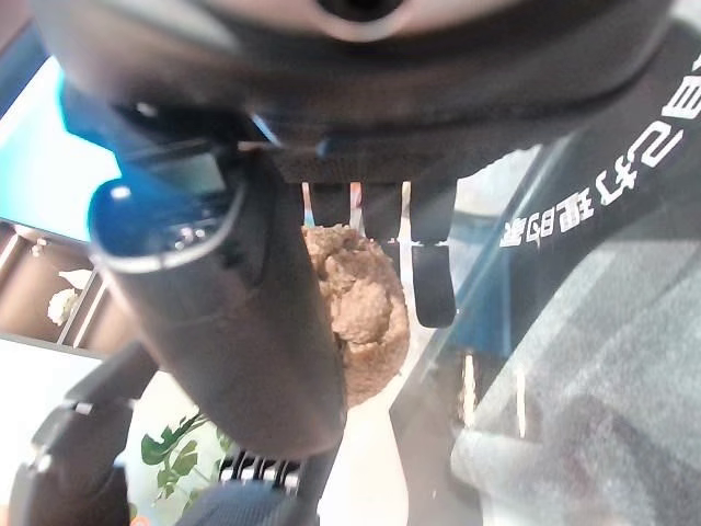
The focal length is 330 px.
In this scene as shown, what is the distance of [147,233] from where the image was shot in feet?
0.173

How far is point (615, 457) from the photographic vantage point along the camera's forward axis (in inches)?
7.17

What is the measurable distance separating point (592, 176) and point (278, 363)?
0.285 metres

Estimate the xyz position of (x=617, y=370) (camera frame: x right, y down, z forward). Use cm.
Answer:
(16.0, 5.8, 19.5)

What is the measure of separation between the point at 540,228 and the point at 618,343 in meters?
0.119

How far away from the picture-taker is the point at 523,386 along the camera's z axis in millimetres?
261

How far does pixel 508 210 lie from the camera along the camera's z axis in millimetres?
331

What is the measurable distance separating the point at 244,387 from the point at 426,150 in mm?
60

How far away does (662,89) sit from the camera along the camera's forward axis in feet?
0.702

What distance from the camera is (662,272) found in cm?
18.6

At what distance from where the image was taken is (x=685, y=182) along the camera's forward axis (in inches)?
7.38

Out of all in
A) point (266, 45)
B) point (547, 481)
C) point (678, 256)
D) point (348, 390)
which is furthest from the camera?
point (547, 481)

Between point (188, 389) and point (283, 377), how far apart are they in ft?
0.065

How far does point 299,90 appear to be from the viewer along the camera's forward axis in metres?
0.047

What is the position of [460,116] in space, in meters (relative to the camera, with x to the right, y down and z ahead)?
(0.017, -0.024, 0.051)

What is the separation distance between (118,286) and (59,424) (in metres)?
0.120

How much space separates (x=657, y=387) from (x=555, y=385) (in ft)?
0.215

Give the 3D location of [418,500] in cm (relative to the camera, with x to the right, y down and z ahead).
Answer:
(7.2, 23.0, 33.5)

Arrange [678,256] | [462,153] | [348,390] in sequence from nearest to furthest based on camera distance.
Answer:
[462,153], [348,390], [678,256]

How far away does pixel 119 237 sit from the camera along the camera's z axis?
5.2cm

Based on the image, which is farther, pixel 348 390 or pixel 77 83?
pixel 348 390

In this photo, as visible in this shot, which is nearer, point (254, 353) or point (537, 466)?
point (254, 353)

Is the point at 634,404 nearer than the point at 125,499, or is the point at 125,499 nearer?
the point at 125,499
